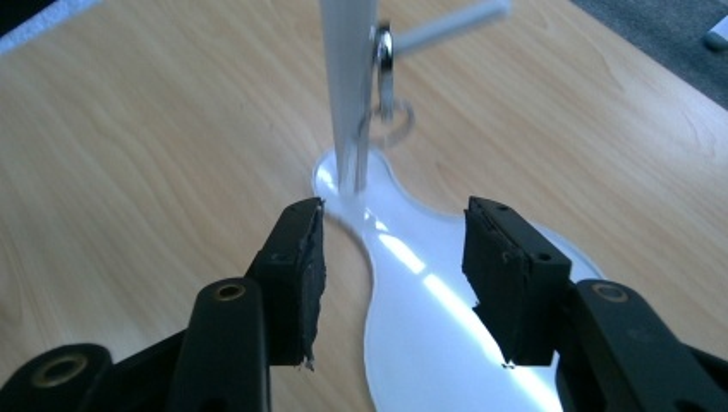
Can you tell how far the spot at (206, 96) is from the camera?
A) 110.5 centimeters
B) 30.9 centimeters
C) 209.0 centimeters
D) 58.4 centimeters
B
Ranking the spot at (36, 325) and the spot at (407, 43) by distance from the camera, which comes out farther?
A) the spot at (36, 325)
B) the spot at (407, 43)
A
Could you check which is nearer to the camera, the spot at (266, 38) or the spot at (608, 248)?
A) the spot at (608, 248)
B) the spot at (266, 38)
A
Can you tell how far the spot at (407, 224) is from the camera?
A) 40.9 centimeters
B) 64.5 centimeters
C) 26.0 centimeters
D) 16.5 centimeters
C
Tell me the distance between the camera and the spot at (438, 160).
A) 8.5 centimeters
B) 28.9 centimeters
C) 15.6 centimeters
B
